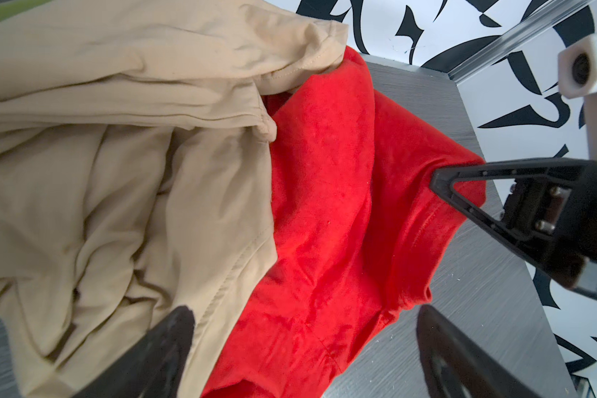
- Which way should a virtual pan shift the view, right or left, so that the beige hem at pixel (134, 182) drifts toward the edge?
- right
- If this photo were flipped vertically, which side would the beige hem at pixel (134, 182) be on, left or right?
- left
